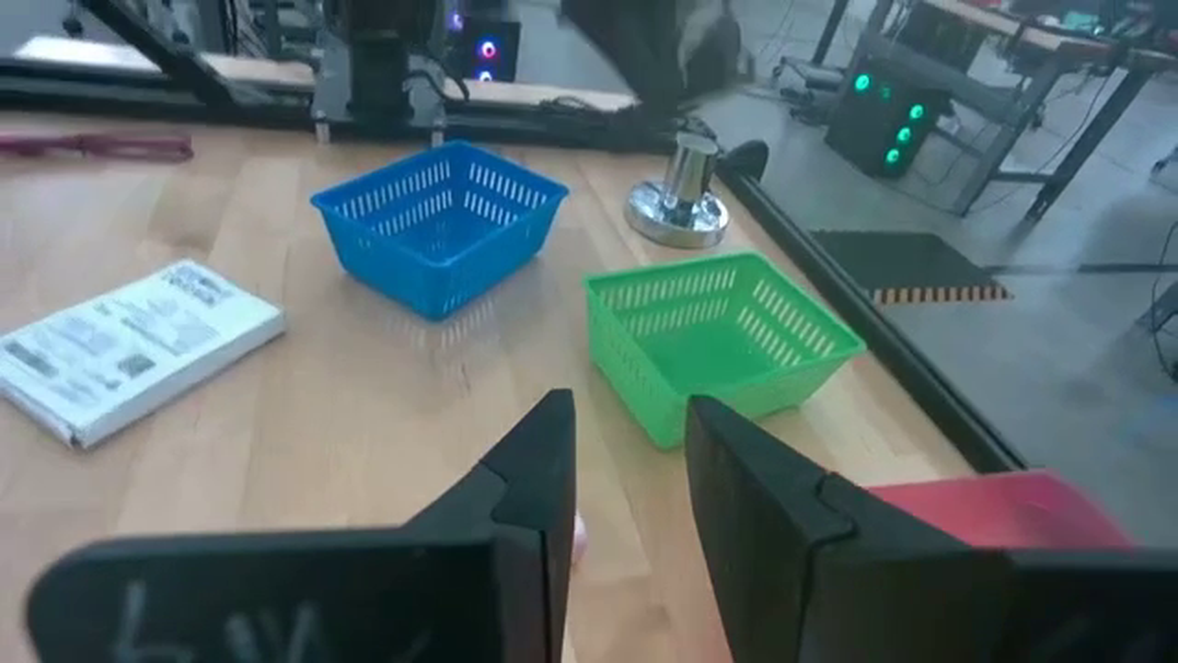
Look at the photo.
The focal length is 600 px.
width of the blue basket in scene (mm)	162
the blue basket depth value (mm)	492
